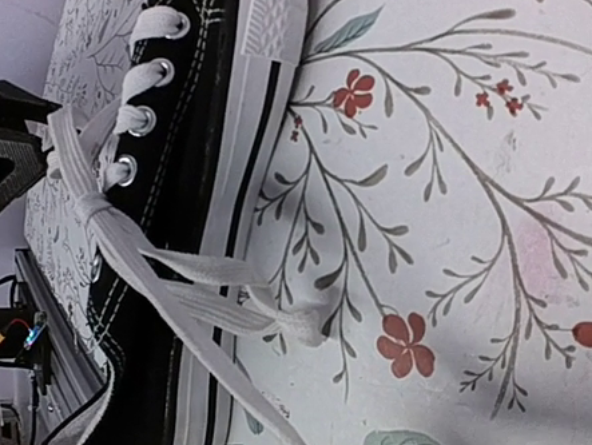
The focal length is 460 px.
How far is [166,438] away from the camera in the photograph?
152 millimetres

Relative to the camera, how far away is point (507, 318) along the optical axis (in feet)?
0.30

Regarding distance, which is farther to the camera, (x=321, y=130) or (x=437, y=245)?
(x=321, y=130)

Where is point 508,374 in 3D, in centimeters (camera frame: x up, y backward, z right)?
(-3.4, -9.0, 4.8)

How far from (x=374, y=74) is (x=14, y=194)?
0.539ft

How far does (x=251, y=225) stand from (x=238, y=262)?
3.2cm

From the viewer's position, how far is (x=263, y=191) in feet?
0.53

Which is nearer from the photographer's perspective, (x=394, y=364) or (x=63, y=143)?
(x=394, y=364)

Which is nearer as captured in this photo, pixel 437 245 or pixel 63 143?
pixel 437 245

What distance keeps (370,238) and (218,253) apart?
56mm

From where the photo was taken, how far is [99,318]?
0.451ft

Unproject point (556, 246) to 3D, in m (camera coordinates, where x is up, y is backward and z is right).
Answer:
(-0.005, -0.085, 0.055)

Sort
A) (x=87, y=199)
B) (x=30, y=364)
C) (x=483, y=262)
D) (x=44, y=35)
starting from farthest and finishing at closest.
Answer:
(x=44, y=35), (x=30, y=364), (x=87, y=199), (x=483, y=262)

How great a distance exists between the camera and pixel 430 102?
0.367ft

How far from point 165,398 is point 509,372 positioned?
0.385ft

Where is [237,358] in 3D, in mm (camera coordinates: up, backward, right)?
(-51, -166, -22)

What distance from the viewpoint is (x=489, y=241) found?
9.7 cm

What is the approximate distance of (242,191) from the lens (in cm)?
15.5

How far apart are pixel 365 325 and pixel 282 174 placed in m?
0.06

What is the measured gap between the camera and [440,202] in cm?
10.8

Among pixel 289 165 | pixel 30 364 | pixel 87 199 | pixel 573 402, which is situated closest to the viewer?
pixel 573 402

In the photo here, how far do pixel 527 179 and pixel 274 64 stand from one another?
8.5cm

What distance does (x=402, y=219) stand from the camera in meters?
0.12
